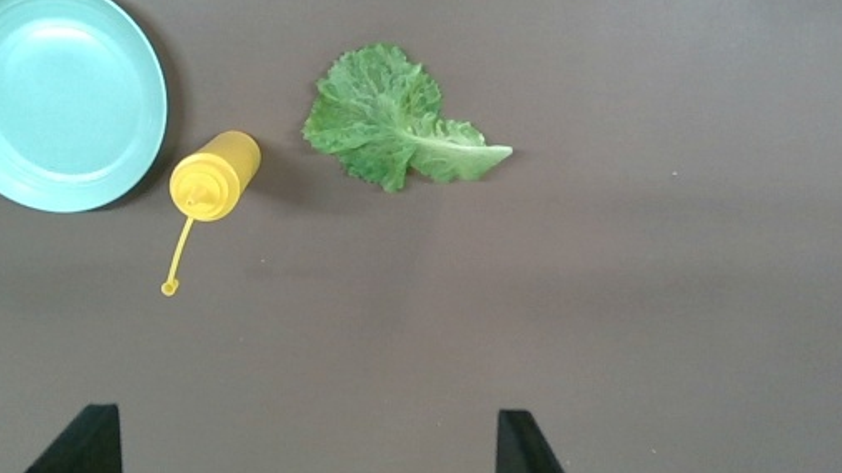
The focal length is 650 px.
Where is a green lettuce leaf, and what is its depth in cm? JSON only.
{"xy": [376, 119], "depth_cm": 54.9}
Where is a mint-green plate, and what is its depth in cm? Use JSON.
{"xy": [47, 77], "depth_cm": 56.0}
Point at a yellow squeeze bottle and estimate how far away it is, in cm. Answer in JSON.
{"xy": [210, 179], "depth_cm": 42.9}
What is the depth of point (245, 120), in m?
0.572
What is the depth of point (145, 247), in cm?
60.0
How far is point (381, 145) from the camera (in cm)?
55.6
